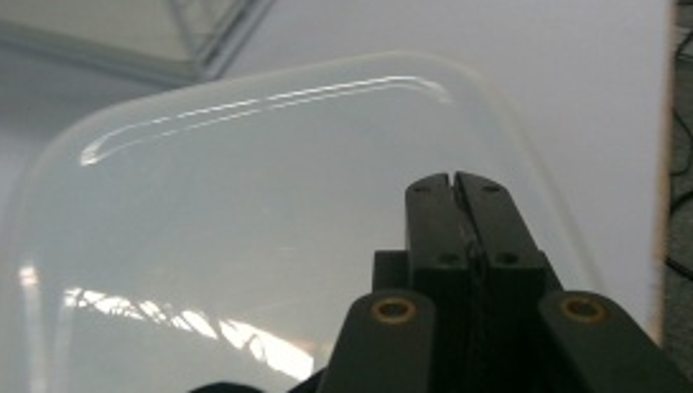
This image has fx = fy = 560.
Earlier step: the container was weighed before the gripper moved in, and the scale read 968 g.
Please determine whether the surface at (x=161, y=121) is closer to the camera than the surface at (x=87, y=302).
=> no
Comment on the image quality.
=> The image is somewhat soft and grainy, with bright reflections on the shiny plastic.
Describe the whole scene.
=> A black gripper with its two fingers close together reaches in from the bottom of the view, over a translucent plastic container with rounded corners. The container sits on a white surface, and part of another clear, box-like object is visible at the top left. Dark cables lie on the grey floor beyond the surface's edge at the right.
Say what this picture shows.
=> A black two-fingered gripper is held over a translucent plastic container on a white surface.
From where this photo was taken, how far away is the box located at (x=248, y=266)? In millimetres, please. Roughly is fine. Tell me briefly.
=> Maybe 197mm.
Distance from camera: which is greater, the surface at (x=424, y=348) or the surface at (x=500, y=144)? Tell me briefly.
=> Looks like the surface at (x=500, y=144).
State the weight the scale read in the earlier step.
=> The scale read 968 g.
